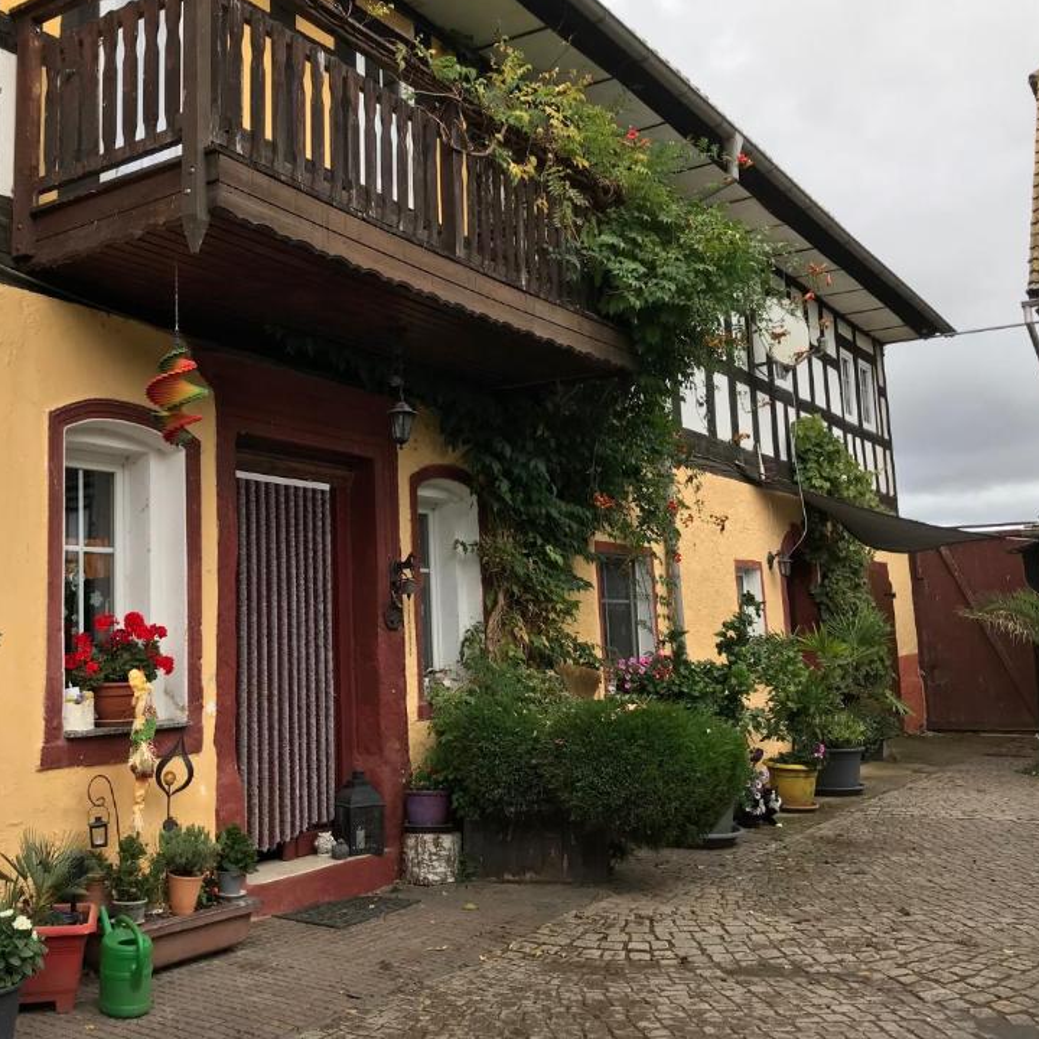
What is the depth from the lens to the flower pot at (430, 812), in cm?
741.4
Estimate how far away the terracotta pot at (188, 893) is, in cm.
548.4
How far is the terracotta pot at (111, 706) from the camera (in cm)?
564.1
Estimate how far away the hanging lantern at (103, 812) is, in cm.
547.7
